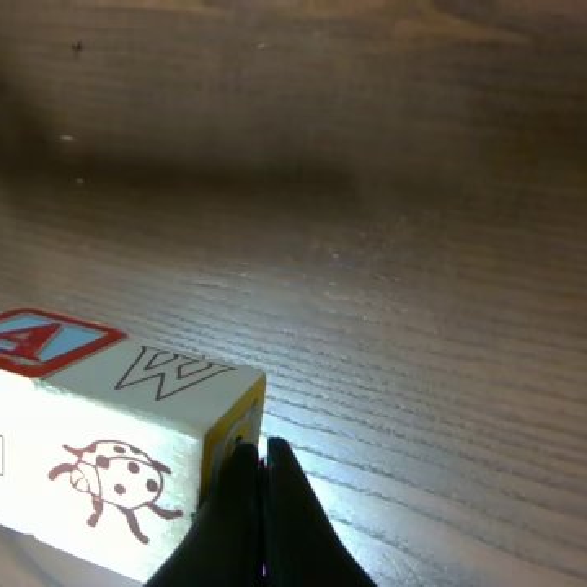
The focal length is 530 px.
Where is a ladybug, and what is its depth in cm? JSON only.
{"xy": [114, 473], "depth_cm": 8.5}
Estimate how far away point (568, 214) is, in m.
0.17
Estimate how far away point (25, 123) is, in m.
0.21
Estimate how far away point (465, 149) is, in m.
0.17
